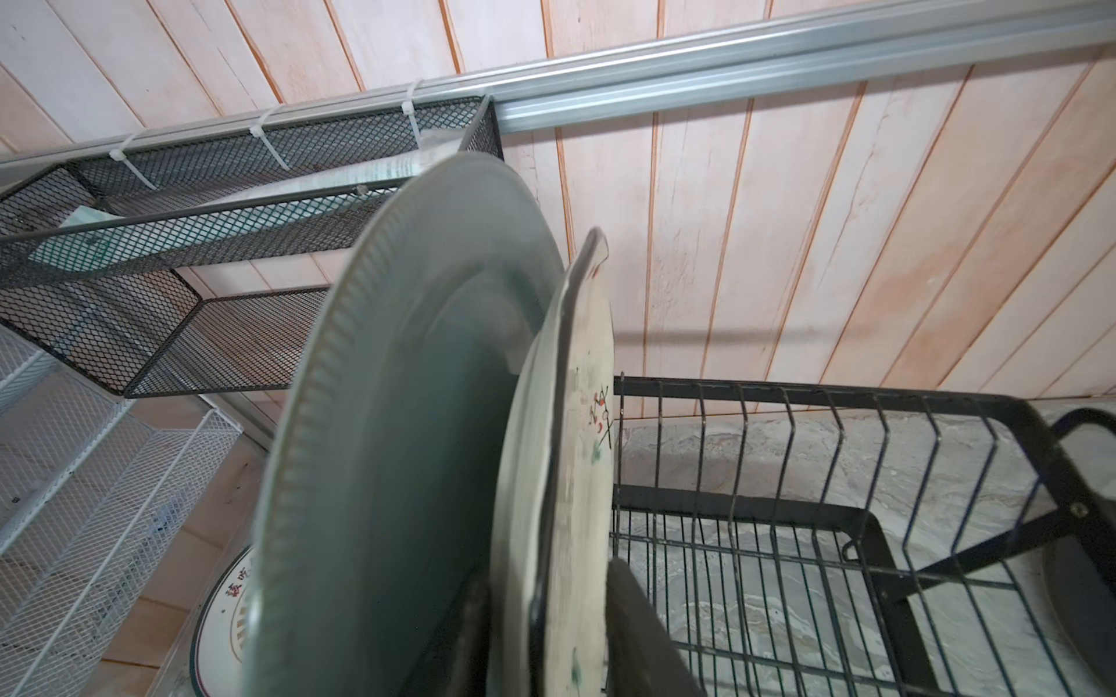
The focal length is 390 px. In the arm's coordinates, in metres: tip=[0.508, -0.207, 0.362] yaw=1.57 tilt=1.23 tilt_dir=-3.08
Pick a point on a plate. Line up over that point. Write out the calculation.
Plate: pixel (459, 216)
Going straight down, the gripper lands at: (543, 586)
Error right in the picture ≈ -0.012 m
Error up in the picture ≈ 0.066 m
Picture right, in the arm's axes = (cos(yaw), sin(yaw)) = (cos(1.57), sin(1.57)) = (0.001, 1.000)
Picture up, in the arm's axes = (-sin(yaw), cos(yaw)) = (-1.000, 0.001)
Move = error right × picture right + error up × picture up = -0.012 × (0.001, 1.000) + 0.066 × (-1.000, 0.001) = (-0.066, -0.012) m
Goal = tip + move = (0.508, -0.207) + (-0.066, -0.012) = (0.442, -0.219) m
Length of the move = √((-0.066)² + (-0.012)²) = 0.067 m
Lined up before the move (within 0.02 m)? 0.067 ≥ 0.02, so no
